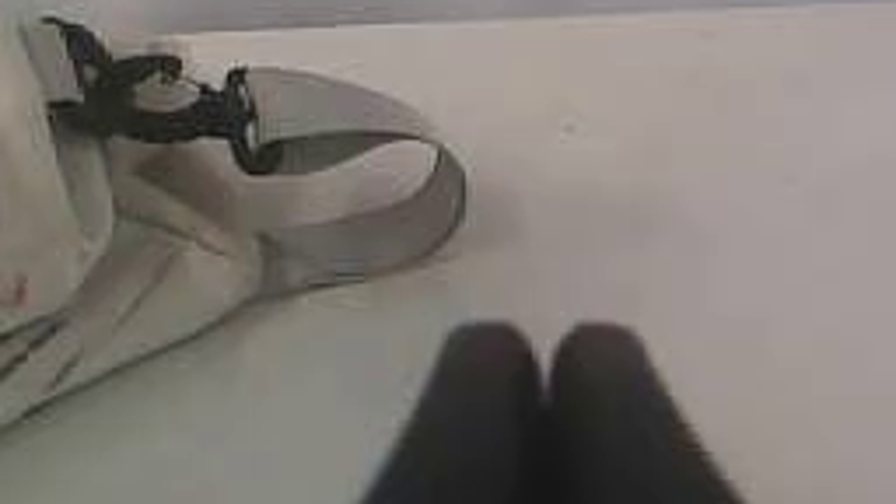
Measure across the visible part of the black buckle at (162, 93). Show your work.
Actual size ~ 2.8 cm
Edge pixels: (149, 143), (172, 58)
Size in pixels = sqrt((172 - 149)**2 + (143 - 58)**2) = 88 px
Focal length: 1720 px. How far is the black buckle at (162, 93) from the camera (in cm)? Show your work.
Depth = focal length * actual size / size in pixels = 1720 * 2.8 / 88 = 54.7 cm
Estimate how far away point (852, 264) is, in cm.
56.2
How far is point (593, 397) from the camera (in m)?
0.104
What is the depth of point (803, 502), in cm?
45.0
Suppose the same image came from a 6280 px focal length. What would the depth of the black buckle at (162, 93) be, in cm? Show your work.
Depth = focal length * actual size / size in pixels = 6280 * 2.8 / 88 = 199.8 cm
